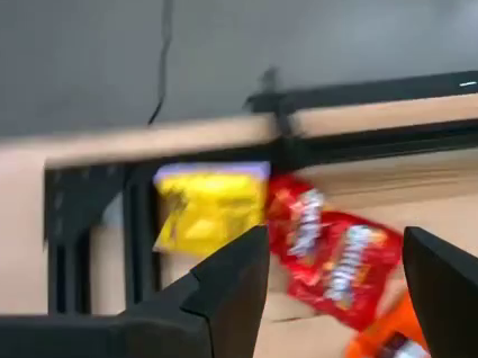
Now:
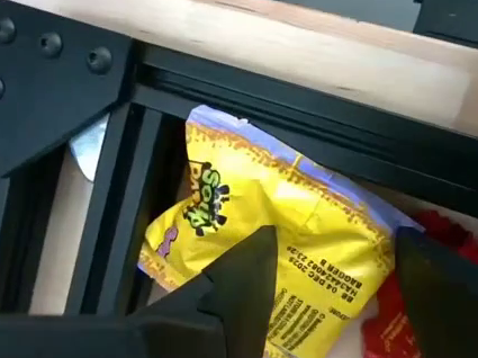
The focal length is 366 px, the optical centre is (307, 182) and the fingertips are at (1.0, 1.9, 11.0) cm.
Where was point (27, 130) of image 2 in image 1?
[80, 215]
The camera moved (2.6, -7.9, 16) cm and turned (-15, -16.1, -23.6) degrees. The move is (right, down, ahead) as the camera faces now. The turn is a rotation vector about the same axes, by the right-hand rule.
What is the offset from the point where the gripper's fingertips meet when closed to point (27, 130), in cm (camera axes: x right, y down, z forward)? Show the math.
In image 1: (80, 215)
Lens distortion: small
Corrected for the turn = (80, 215) rotated by (15, 16.1, 23.6) degrees = (220, 55)
Parallax in x = 220 - 27 = 193 px
Pixels from centre = 220 - 307 = -87 px
Depth = (focal length × move right - pixels from centre × move ahead) / parallax = (366 × 2.6 - (-87) × 16) / 193 = (951.6 - (-1392)) / 193 = 2343.6 / 193 = 12.1 cm
Right of the camera = (x - centre x) × depth / focal length = (27 - 307) × 12.1 / 366 = -9.3 cm
Down from the camera = (y - centre y) × depth / focal length = (130 - 182) × 12.1 / 366 = -1.7 cm
Offset = (right, down, depth) - fingertips = (-9.3, -1.7, 12.1) - (1.0, 1.9, 11.0) = (-10.3, -3.6, 1.1) cm
Is that point where the fingertips would close? no
